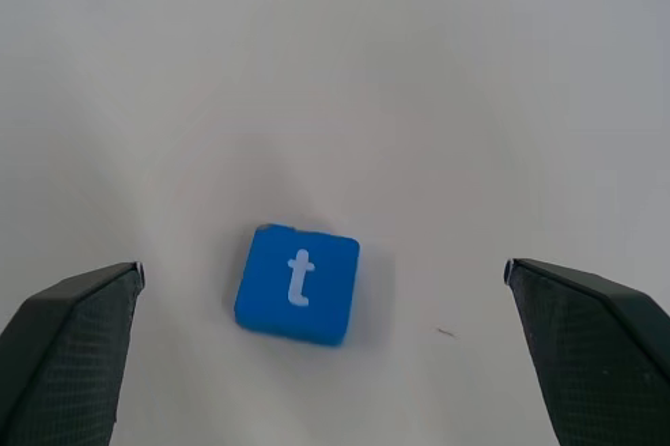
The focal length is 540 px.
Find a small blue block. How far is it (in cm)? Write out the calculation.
Location: (301, 272)
Edges: (244, 273), (352, 294)
Span in pixels = √((352 - 244)² + (294 - 273)²) = 110 px
Real span ≈ 3.2 cm
Depth = focal length × real span / span in pixels = 540 × 3.2 / 110 = 15.7 cm
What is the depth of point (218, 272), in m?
0.169
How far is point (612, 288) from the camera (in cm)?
7.7
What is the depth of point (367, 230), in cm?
17.5
